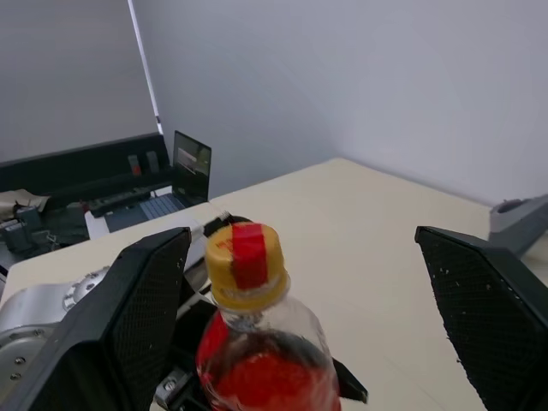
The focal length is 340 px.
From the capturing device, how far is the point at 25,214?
4.680 ft

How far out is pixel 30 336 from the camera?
20.1cm

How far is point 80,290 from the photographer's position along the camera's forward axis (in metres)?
0.218

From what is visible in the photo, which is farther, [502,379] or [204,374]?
[204,374]

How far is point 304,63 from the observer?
0.862 m

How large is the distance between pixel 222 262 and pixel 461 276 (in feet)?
0.212

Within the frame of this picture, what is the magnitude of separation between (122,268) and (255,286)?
0.151 feet

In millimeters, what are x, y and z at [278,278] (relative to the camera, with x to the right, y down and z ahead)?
(3, 24, 110)

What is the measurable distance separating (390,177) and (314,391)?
69.8 cm

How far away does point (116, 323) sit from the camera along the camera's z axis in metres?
0.061

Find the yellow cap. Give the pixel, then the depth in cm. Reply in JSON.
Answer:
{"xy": [245, 261], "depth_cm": 10.2}

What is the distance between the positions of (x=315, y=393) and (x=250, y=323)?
4.0 cm

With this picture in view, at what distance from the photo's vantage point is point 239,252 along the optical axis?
10.4cm

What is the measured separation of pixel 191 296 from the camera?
183mm

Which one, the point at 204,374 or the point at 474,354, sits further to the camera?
the point at 204,374

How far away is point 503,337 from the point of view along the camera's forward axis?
0.066 m

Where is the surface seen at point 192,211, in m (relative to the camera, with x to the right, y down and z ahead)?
(-0.173, 0.013, 0.744)

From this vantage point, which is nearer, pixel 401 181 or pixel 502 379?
pixel 502 379
